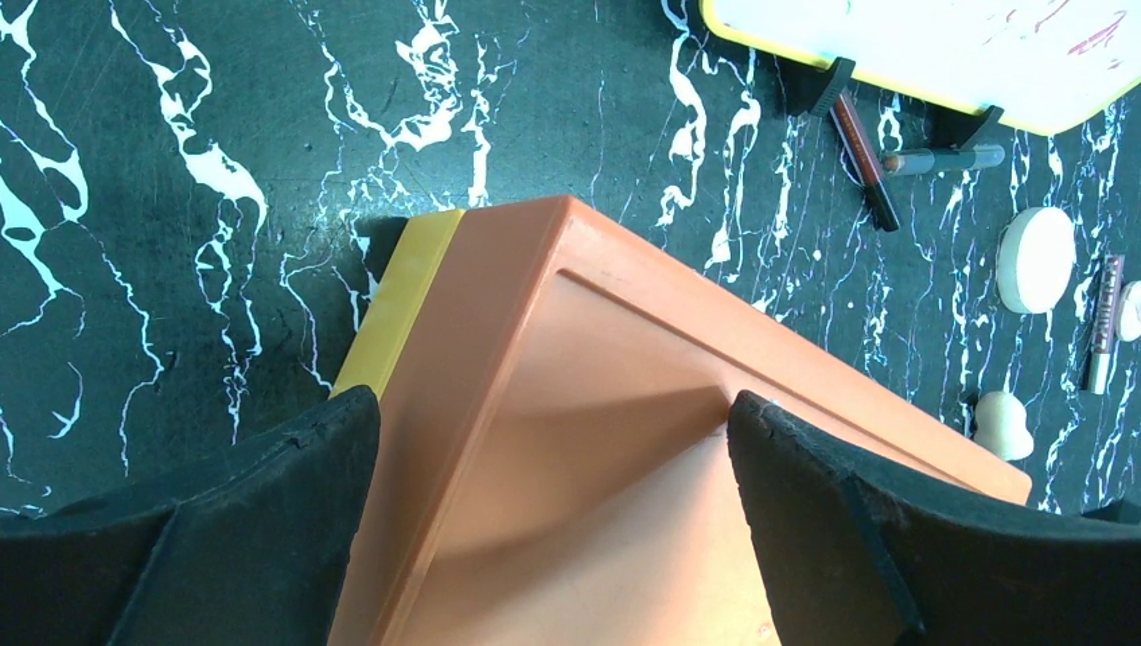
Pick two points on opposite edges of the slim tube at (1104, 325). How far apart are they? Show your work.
Physical size ~ 13.2 cm
Edges: (1093, 393), (1117, 255)
Size in pixels = sqrt((1117 - 1093)**2 + (393 - 255)**2) = 140 px
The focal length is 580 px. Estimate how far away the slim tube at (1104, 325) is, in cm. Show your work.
Depth = focal length * physical size / size in pixels = 580 * 13.2 / 140 = 54.7 cm
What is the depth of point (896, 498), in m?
0.079
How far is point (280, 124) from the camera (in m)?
0.221
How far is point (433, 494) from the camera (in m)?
0.128
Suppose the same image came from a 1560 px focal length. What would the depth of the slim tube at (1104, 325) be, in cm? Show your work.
Depth = focal length * physical size / size in pixels = 1560 * 13.2 / 140 = 147.1 cm
